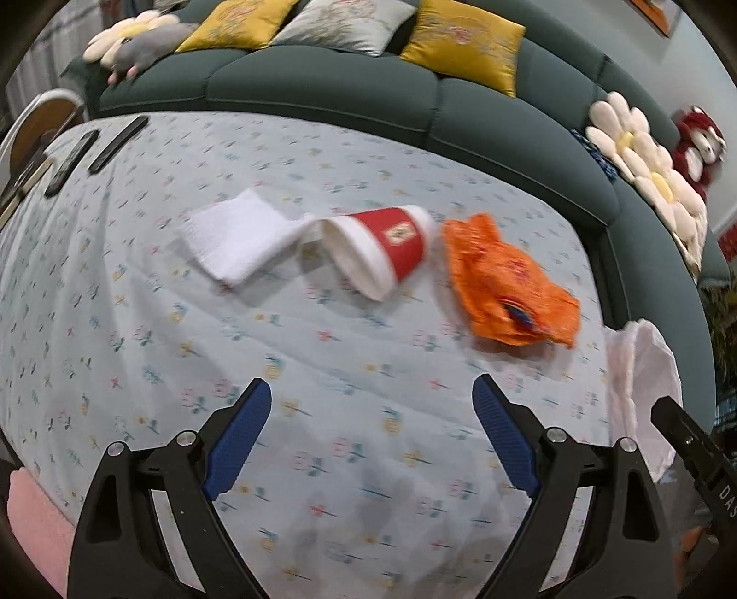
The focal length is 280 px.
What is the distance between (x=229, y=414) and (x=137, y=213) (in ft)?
0.984

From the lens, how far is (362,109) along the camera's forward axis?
2.036 feet

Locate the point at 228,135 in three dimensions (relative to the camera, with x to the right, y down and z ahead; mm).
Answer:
(-201, -233, 317)

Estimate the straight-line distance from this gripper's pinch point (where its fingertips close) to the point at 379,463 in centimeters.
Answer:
9.7

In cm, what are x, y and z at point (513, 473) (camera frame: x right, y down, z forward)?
(4.7, 5.6, 7.1)

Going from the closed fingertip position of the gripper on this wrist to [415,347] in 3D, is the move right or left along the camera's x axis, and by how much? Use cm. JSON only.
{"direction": "right", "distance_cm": 3.8}

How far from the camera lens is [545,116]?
75.0cm

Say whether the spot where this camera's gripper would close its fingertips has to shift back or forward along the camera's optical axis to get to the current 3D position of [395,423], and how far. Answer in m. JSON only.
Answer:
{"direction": "forward", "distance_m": 0.066}

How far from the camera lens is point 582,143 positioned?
0.719 meters

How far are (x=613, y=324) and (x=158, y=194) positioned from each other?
1043 millimetres

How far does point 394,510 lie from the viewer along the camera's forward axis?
164 mm

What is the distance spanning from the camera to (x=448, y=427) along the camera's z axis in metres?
0.201

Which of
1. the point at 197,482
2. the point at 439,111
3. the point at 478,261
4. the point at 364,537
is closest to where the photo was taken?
the point at 197,482

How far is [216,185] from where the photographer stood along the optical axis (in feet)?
0.886

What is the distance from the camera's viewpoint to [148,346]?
18.0 centimetres

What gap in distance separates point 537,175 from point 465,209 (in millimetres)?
540

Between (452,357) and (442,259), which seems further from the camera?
(442,259)

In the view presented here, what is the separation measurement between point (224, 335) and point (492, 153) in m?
0.750

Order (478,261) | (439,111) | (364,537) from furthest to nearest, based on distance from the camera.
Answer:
1. (439,111)
2. (478,261)
3. (364,537)

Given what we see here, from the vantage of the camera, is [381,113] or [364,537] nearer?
[364,537]

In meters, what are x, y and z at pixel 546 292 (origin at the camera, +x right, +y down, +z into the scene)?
(0.186, -0.007, 0.257)

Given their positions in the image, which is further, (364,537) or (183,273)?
(183,273)

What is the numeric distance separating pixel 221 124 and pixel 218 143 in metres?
0.059

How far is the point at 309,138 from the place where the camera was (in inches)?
13.31

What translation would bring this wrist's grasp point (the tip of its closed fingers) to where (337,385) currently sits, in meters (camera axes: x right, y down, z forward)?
(-0.023, 0.029, 0.072)

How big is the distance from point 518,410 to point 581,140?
117.6 centimetres

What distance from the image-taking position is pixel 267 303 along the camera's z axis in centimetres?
22.2
